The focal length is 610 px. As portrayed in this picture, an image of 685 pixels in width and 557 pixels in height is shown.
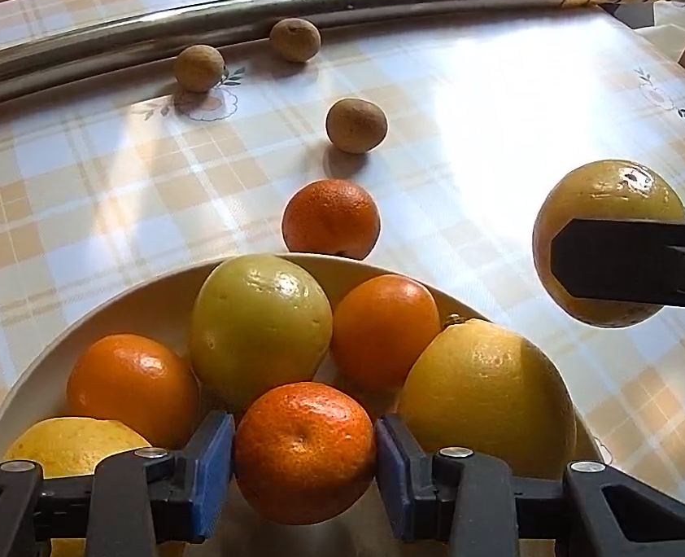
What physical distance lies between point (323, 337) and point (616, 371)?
138mm

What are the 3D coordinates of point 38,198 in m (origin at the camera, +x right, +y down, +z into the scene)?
(-0.132, -0.035, 0.240)

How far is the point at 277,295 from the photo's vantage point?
0.567 feet

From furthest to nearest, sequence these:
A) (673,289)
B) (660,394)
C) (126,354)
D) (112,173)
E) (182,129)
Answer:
1. (182,129)
2. (112,173)
3. (660,394)
4. (126,354)
5. (673,289)

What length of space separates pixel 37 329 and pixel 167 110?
13.8cm

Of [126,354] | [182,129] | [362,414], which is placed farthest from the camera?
[182,129]

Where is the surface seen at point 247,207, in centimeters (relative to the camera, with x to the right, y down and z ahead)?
(-4.0, -3.1, 25.7)

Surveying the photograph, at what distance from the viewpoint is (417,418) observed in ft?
0.538

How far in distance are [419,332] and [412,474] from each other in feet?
0.282

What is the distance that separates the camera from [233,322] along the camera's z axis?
17.0 cm

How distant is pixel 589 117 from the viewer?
1.165ft

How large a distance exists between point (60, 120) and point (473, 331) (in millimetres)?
225

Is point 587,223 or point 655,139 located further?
point 655,139

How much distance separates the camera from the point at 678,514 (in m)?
0.076

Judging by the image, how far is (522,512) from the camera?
93 mm

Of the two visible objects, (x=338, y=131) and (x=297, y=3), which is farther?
(x=297, y=3)

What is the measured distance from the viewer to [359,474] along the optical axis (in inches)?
5.16

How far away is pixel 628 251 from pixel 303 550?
123mm

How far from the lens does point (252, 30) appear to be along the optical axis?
12.77 inches

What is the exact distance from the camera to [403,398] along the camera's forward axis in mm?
171

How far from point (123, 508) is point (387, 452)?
61 millimetres

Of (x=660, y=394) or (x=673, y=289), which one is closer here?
(x=673, y=289)

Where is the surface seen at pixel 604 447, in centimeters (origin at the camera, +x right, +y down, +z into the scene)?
(10.3, 6.5, 21.5)
